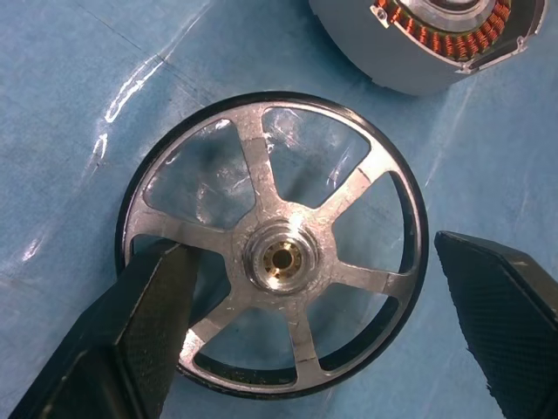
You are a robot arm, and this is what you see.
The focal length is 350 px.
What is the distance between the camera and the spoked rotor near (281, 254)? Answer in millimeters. 91 millimeters
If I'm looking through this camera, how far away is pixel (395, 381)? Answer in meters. 0.137 meters
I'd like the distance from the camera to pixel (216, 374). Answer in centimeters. 9.2 centimeters
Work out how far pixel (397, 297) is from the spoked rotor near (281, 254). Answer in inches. 1.3 inches
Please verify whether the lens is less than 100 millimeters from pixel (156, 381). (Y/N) Y
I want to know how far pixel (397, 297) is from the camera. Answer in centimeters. 9.4 centimeters
